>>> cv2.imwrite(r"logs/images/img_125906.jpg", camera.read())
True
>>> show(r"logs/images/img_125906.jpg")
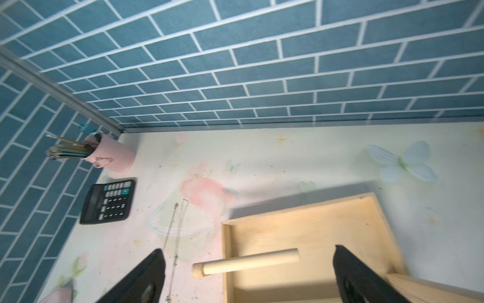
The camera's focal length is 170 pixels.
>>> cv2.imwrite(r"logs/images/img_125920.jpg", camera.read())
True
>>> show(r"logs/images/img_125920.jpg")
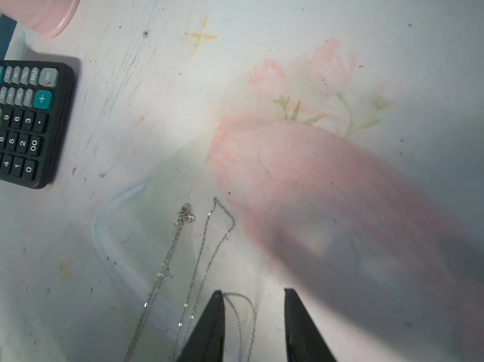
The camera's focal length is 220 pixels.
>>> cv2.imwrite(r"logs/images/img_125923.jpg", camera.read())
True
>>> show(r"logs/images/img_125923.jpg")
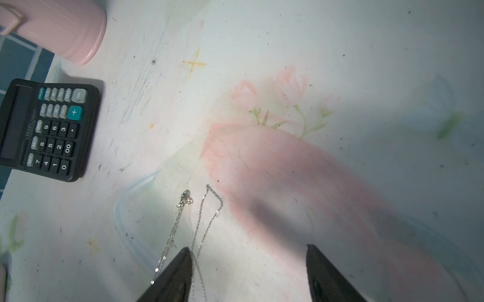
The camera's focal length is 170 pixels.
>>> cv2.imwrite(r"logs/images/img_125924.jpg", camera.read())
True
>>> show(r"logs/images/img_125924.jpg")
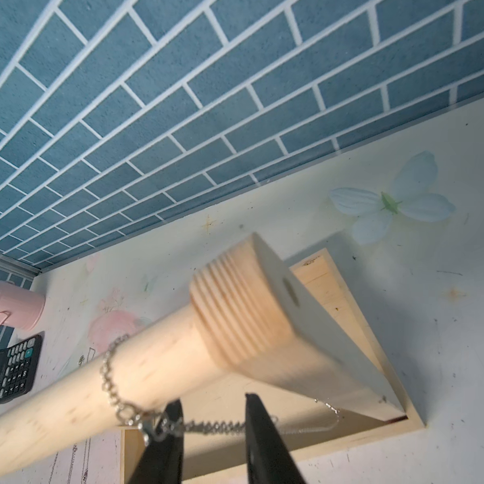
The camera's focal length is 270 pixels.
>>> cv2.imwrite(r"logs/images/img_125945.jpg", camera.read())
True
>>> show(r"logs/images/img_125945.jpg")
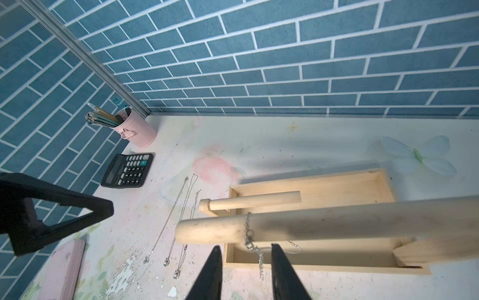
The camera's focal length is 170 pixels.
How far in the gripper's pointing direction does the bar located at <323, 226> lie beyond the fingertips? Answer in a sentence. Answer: Counting only the direction the gripper points, the bar located at <323, 226> is ahead of the jaw tips by 1.5 cm.
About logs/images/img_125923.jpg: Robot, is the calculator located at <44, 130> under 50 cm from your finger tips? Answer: Yep
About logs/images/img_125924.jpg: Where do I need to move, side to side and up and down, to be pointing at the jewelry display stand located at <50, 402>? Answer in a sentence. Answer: To face the jewelry display stand located at <50, 402> head-on, the hand should translate 4.4 cm left and 1.9 cm up.
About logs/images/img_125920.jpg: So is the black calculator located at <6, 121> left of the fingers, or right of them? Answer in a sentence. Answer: The black calculator located at <6, 121> is positioned to the gripper's left.
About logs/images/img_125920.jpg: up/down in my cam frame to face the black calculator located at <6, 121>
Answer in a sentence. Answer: In my own camera frame, to point at the black calculator located at <6, 121> I have to go up.
